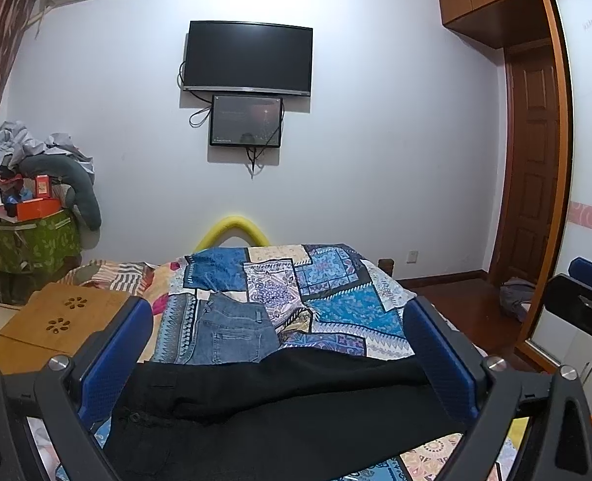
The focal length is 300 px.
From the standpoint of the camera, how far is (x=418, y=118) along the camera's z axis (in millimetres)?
1818

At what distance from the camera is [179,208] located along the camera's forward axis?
1660mm

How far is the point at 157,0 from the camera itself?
1.244m

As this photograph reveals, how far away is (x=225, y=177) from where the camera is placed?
1669 millimetres

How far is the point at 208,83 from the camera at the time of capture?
4.685 ft

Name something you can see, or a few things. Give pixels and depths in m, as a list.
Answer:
- black pants (276,417): 0.370 m

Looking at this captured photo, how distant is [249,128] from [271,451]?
153.8cm

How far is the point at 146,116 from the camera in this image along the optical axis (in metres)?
1.462

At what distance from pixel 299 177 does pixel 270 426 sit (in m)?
1.548

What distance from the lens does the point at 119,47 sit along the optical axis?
4.225 ft

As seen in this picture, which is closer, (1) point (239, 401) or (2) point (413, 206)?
(1) point (239, 401)

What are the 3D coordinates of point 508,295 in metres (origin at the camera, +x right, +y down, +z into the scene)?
(1.467, 0.414, 1.675)

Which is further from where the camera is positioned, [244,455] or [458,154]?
[458,154]

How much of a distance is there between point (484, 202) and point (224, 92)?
215.8 cm

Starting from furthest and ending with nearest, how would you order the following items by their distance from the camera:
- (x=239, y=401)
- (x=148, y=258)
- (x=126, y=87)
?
(x=148, y=258) > (x=126, y=87) > (x=239, y=401)

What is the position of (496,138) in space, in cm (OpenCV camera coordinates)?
(171.8, -81.4, 202.1)

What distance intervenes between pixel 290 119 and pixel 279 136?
145mm

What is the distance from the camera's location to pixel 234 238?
1779mm
